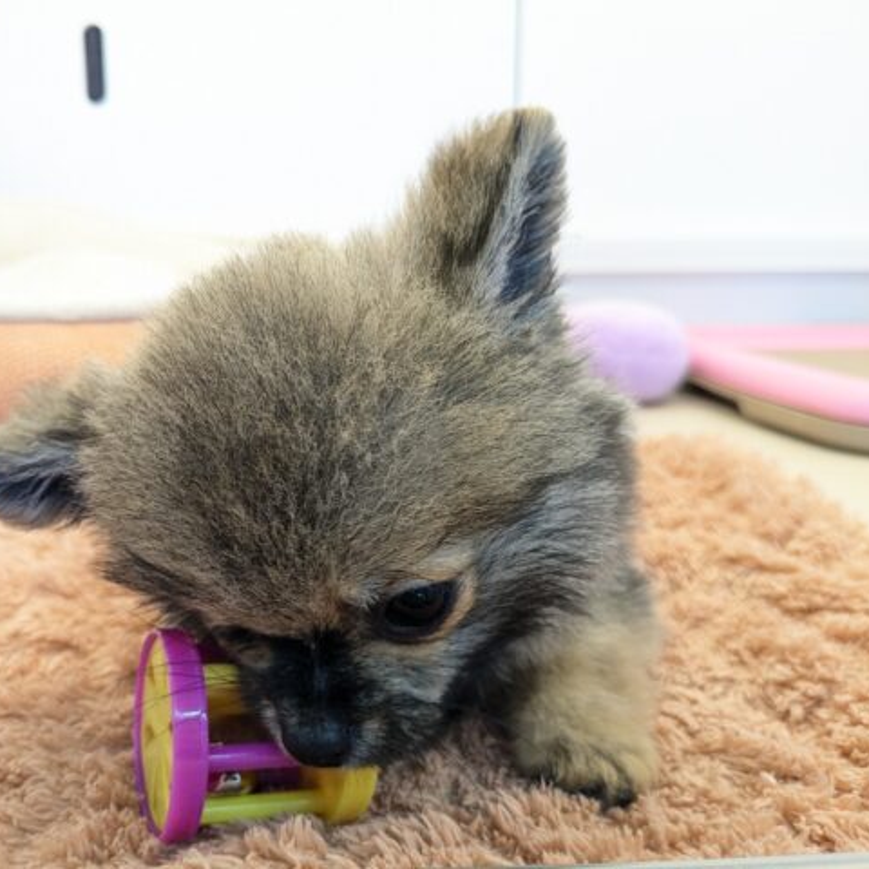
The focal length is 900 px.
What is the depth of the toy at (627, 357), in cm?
85.0
